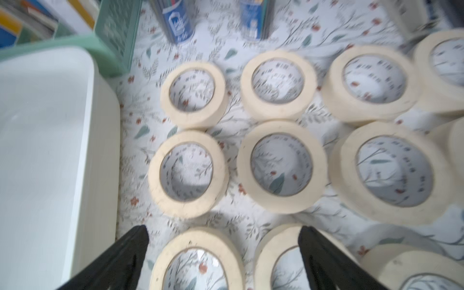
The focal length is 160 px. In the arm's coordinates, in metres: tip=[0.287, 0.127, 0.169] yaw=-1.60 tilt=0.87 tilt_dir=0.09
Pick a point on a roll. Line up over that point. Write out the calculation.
Roll: at (281, 158)
Where the gripper would land: (241, 223)
Offset right in the picture ≈ 0.065 m
Offset up in the picture ≈ 0.088 m
Picture right, in the arm's axes = (cos(yaw), sin(yaw)) = (cos(-1.60), sin(-1.60)) = (-0.029, -1.000)
Picture up, in the arm's axes = (-sin(yaw), cos(yaw)) = (1.000, -0.029)
Move = offset right * picture right + offset up * picture up = 0.065 * (-0.029, -1.000) + 0.088 * (1.000, -0.029) = (0.086, -0.068) m
Goal = tip + move = (0.287, 0.127) + (0.086, -0.068) = (0.373, 0.059) m
Distance to move = sqrt(0.086^2 + (-0.068)^2) = 0.110 m
Lined up to begin with (within 0.02 m)? 0.110 >= 0.02, so no
